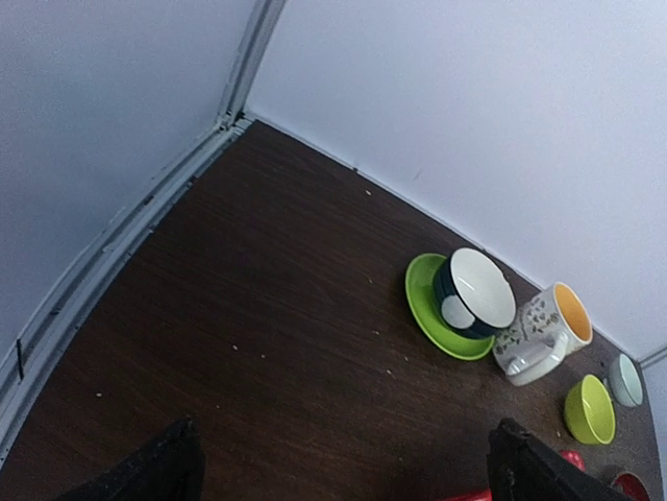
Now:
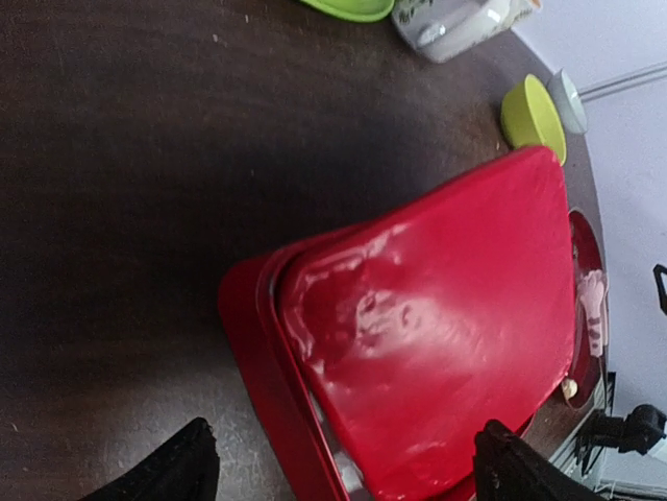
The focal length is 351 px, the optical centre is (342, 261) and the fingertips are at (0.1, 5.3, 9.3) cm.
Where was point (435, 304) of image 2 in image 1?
out of view
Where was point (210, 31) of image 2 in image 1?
[386, 367]
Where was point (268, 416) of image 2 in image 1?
out of view
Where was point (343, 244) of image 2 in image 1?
out of view
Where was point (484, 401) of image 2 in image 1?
out of view
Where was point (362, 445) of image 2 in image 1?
out of view
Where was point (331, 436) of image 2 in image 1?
out of view
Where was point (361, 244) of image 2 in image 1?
out of view
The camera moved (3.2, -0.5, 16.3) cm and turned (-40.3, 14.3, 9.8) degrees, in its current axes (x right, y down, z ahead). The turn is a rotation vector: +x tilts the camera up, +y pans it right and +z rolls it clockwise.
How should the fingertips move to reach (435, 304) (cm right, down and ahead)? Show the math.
Same point in image 1: out of view, so can't triangulate
Depth by eye ≈ 14.4 cm
Right of the camera = (x − centre x) × depth ÷ focal length = (435 − 342) × 14.4 ÷ 351 = 3.8 cm
Down from the camera = (y − centre y) × depth ÷ focal length = (304 − 261) × 14.4 ÷ 351 = 1.8 cm
Offset = (right, down, depth) − fingertips = (3.8, 1.8, 14.4) − (0.1, 5.3, 9.3) = (3.7, -3.5, 5.1) cm
Between the fingers? no
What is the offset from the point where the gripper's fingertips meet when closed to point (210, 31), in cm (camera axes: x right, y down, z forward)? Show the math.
Same point in image 1: (386, 367)
Lens distortion: too large to triangulate
Depth by eye ≈ 16.9 cm
Right of the camera ≈ -7.9 cm
Down from the camera ≈ -13.7 cm
Offset = (right, down, depth) − fingertips = (-7.9, -13.7, 16.9) − (0.1, 5.3, 9.3) = (-8.0, -19.0, 7.6) cm
Between the fingers? no
